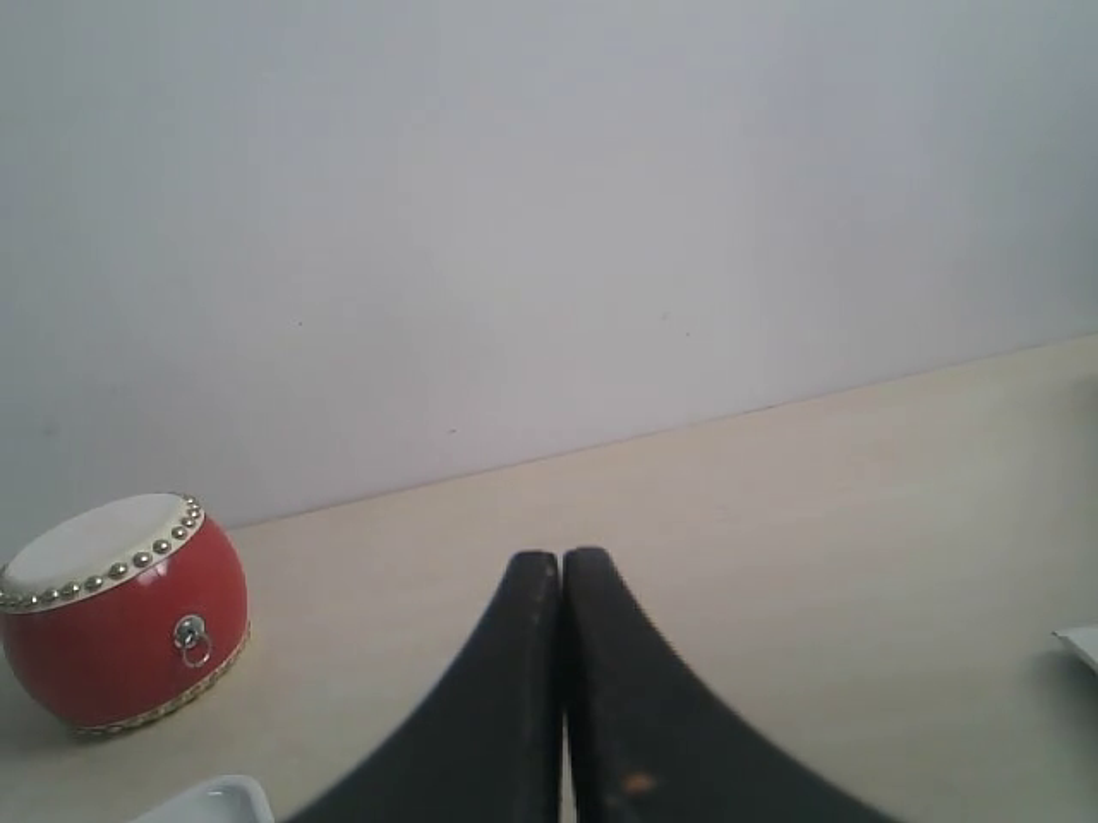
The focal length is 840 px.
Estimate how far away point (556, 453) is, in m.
0.71
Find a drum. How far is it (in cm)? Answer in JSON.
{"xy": [120, 607], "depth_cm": 47.5}
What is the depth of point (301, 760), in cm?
44.4
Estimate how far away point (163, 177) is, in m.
0.62
